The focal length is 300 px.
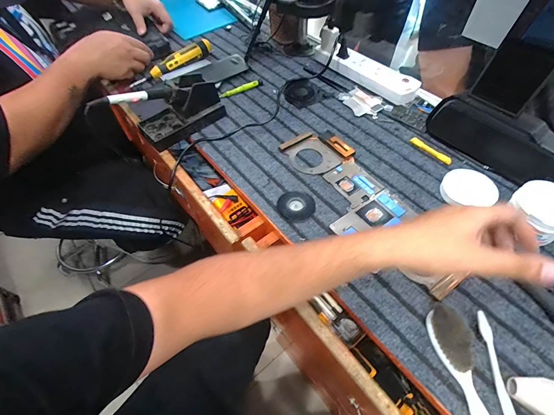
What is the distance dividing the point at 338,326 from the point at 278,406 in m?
0.664

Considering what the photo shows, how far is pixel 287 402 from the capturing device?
954mm

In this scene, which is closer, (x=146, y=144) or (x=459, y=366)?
(x=459, y=366)

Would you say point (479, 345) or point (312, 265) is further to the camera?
point (479, 345)

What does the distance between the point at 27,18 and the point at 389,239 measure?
98.1cm

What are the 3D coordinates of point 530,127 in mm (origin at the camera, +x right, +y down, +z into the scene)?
(384, -121, 448)

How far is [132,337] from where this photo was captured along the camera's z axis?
25.6 cm

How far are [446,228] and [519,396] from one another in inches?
7.97

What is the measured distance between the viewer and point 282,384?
38.35 inches

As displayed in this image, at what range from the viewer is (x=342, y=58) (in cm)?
67.5

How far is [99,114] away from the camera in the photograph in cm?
67.0

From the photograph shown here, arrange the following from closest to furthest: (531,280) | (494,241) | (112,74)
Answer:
1. (531,280)
2. (494,241)
3. (112,74)

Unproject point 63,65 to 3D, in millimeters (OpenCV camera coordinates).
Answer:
(-423, -281, 588)

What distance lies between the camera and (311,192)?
49.2cm

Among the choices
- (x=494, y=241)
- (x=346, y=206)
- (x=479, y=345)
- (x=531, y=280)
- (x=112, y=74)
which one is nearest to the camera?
(x=531, y=280)

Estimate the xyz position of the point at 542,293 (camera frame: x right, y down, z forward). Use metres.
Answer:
(0.326, 0.106, 0.363)

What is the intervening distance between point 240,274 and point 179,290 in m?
0.066

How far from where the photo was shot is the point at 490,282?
39.5cm

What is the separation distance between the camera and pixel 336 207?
1.559 ft

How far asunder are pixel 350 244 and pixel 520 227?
159 millimetres

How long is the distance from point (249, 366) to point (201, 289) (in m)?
0.402

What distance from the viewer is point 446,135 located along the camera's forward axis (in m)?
0.543
